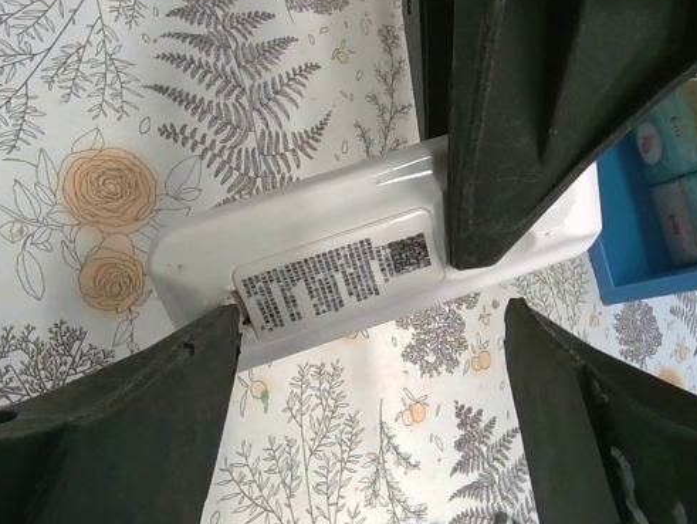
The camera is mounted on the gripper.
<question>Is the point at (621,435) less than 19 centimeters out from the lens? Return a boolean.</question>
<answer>true</answer>
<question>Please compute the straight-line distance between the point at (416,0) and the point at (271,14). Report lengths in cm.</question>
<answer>approximately 18.0 centimeters</answer>
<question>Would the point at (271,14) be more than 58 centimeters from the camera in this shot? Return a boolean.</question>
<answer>false</answer>
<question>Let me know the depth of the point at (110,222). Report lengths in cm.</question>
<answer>approximately 24.7 centimeters</answer>
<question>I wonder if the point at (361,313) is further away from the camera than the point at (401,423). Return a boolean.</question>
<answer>false</answer>
